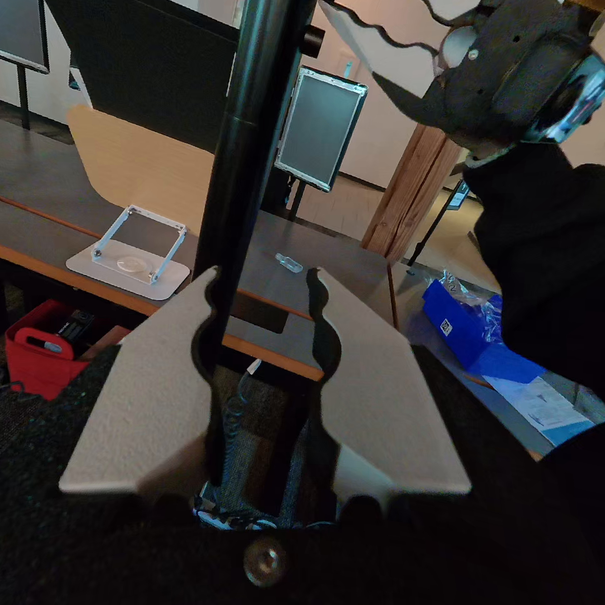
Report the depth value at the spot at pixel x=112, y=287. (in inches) About 28.2 inches.
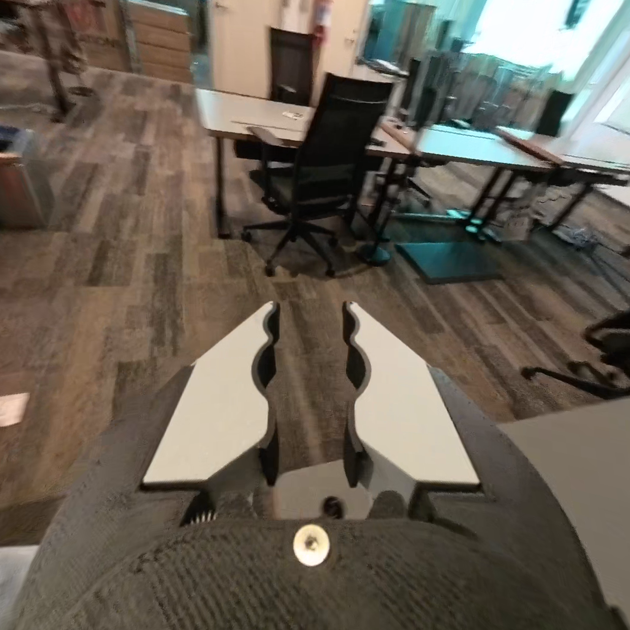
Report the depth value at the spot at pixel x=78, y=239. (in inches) About 70.0 inches.
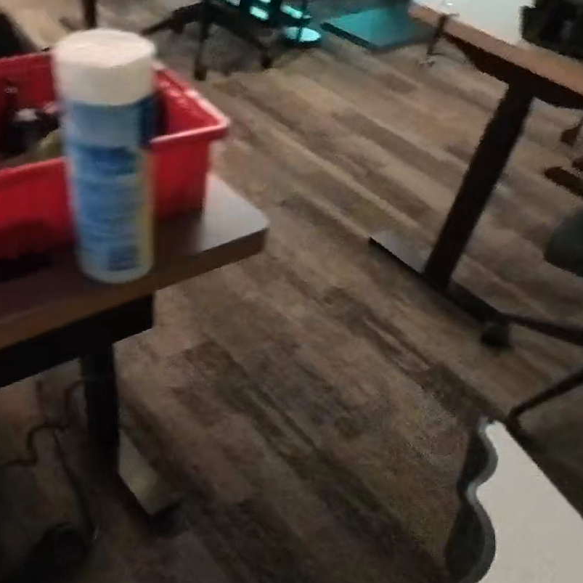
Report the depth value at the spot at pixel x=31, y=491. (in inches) About 48.1 inches.
